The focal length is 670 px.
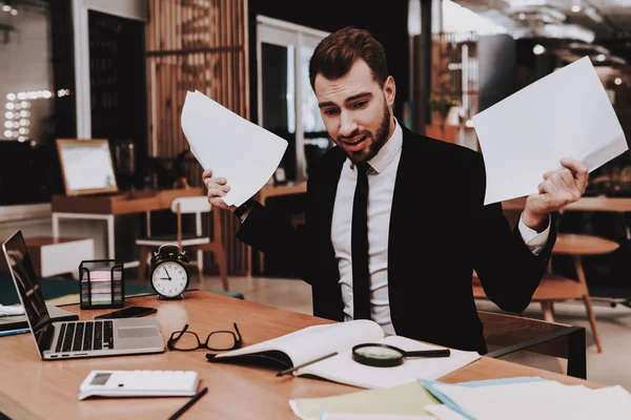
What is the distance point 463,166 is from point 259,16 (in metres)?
5.43

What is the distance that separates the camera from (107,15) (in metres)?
6.56

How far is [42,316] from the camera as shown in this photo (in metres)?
1.59

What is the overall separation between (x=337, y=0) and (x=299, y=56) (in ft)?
3.35

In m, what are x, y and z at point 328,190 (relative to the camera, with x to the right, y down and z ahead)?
(0.04, -0.06, 2.06)

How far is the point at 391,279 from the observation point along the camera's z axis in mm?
1850

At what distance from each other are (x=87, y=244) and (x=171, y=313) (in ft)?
10.8

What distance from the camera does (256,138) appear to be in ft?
5.69

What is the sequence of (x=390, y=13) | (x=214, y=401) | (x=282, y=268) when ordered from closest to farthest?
(x=214, y=401) < (x=282, y=268) < (x=390, y=13)

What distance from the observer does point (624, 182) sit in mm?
7832

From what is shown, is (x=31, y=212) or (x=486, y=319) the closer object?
(x=486, y=319)

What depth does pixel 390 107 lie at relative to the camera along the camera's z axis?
1.91 metres

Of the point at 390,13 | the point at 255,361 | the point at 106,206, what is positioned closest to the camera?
the point at 255,361

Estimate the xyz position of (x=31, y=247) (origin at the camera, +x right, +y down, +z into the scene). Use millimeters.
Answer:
(-1902, 250, 4473)

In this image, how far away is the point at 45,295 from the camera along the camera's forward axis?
134 inches

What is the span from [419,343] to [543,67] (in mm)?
11147

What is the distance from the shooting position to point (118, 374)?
1250 mm

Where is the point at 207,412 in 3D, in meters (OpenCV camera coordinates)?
(-0.18, 0.33, 1.09)

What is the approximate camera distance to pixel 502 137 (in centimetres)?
136

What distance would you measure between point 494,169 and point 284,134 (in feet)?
20.5

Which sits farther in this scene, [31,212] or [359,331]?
[31,212]

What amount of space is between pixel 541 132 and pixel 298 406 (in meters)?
0.71

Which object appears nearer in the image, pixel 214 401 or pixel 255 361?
pixel 214 401
